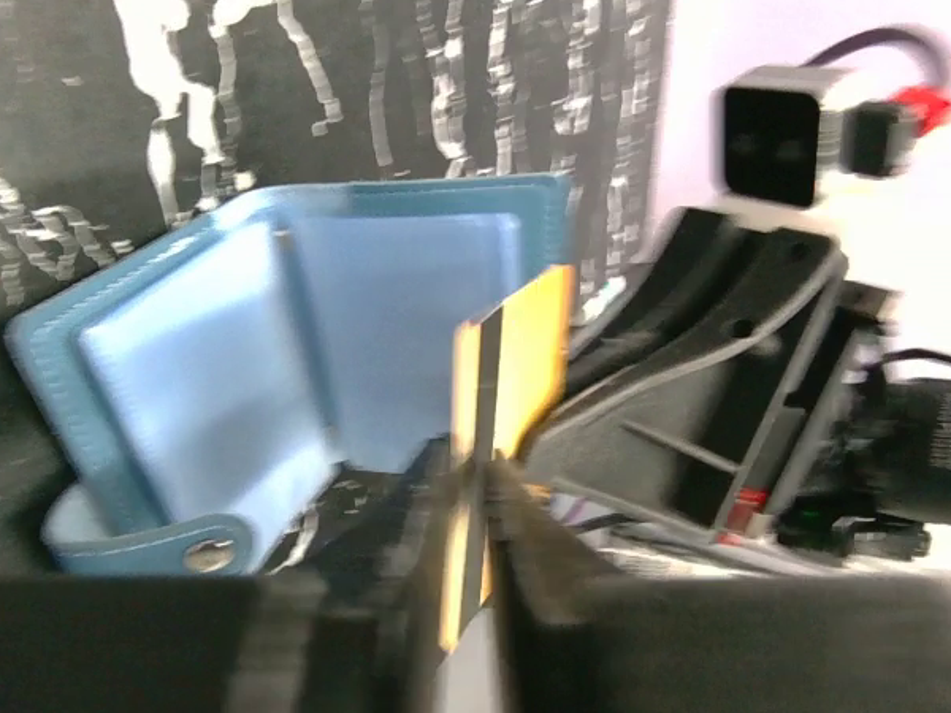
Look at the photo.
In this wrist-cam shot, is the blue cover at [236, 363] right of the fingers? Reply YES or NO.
NO.

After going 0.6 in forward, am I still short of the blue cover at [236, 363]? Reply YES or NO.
YES.

